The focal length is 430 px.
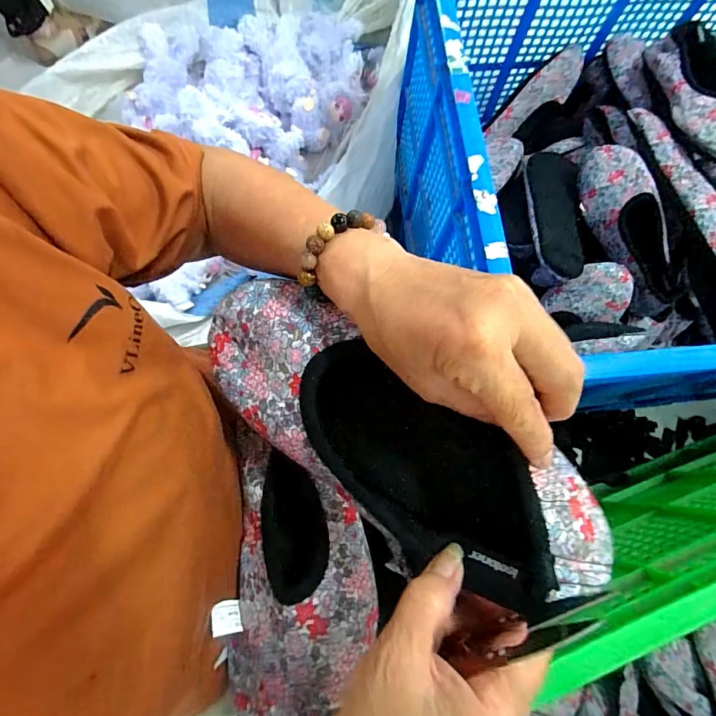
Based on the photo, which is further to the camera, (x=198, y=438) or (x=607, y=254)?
(x=607, y=254)

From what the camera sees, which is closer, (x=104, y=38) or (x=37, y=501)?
(x=37, y=501)

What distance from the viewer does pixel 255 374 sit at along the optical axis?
26.3 cm

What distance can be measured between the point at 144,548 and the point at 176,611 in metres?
0.042

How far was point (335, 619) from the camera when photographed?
0.859 feet

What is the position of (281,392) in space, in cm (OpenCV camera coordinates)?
(-4.5, 2.1, 25.4)

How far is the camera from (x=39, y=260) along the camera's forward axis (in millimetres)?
189

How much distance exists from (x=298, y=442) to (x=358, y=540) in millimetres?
92

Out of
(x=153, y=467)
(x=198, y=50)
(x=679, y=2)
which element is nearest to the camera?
(x=153, y=467)

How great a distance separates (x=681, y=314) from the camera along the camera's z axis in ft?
2.420

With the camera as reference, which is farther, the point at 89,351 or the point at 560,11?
the point at 560,11

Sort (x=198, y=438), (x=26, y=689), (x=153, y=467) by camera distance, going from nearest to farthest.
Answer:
(x=26, y=689)
(x=153, y=467)
(x=198, y=438)

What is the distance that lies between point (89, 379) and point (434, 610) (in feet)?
0.640

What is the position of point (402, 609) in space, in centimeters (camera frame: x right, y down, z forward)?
(2.0, 11.2, 19.0)

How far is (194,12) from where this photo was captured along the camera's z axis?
95.7 centimetres

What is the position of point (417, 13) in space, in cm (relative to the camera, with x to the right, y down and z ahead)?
(9.2, -53.2, 66.0)

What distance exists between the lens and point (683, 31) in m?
0.675

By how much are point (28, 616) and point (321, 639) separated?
5.99 inches

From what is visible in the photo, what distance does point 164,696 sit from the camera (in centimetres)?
22.9

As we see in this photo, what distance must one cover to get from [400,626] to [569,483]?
0.353 ft

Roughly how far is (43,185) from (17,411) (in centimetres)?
10.4

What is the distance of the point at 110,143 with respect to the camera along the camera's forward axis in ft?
0.798

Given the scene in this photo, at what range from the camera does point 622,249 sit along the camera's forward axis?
2.186ft
